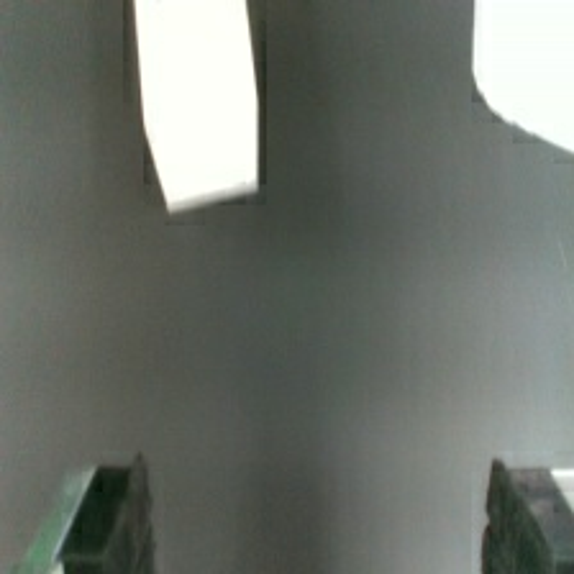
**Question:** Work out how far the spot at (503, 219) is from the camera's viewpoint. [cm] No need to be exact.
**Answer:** about 15 cm

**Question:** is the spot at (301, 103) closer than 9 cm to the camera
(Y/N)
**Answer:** N

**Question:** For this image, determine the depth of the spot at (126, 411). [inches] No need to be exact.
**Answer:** about 5 in

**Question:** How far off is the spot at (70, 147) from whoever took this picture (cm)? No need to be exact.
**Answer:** about 14 cm

